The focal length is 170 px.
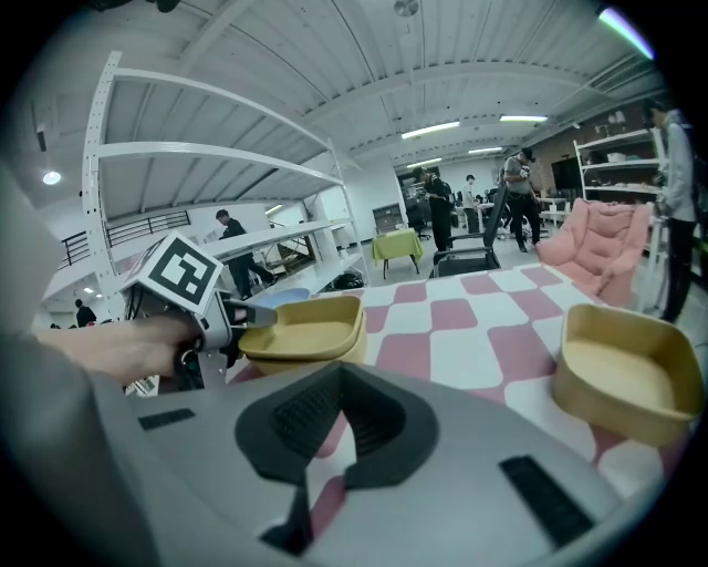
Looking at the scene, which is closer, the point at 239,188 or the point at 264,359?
the point at 264,359

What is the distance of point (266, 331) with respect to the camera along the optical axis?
23.9 centimetres

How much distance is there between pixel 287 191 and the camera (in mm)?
1424

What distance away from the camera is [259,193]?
121.0cm

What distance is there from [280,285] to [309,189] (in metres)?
1.03

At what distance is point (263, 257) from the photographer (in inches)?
146.38

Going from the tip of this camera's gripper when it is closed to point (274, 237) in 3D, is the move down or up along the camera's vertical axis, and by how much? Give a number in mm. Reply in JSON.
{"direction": "up", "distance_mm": 276}

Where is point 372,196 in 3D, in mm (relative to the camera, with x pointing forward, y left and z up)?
(4741, -820, 2619)

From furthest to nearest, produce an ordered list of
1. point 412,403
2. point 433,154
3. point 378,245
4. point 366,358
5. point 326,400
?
point 433,154 → point 378,245 → point 366,358 → point 326,400 → point 412,403

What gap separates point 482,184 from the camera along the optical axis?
4105 millimetres

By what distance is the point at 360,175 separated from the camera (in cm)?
459.3

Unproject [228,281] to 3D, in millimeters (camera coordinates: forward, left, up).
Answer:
(3607, 2859, 10)

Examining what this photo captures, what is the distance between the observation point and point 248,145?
1.03 meters

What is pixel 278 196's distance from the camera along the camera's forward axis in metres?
1.49

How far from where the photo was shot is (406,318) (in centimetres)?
25.8

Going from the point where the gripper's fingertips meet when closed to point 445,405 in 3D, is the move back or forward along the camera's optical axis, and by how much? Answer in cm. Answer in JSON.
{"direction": "back", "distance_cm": 5.4}

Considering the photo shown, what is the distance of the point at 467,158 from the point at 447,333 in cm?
681.7

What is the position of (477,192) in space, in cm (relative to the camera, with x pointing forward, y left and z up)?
(425.1, -433.3, 296.1)

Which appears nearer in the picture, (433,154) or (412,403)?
(412,403)

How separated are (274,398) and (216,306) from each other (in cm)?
12.2

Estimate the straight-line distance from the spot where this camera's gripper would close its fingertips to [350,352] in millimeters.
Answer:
55

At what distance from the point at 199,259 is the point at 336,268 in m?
1.34

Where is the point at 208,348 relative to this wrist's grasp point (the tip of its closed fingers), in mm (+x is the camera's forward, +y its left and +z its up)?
(17, 119, -8)

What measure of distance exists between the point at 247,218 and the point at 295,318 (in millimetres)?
4269

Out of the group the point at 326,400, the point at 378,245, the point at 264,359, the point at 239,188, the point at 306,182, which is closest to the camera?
the point at 326,400

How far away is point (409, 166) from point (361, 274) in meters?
4.74
